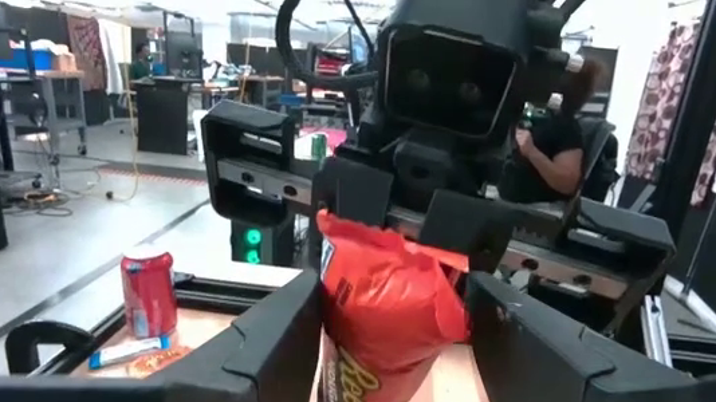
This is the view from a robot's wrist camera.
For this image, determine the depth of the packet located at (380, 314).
about 94 millimetres

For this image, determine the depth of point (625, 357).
about 64 millimetres

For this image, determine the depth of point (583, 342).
about 68 millimetres

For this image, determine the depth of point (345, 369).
about 104 millimetres

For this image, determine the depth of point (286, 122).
about 178 millimetres

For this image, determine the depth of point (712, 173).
about 2580 millimetres

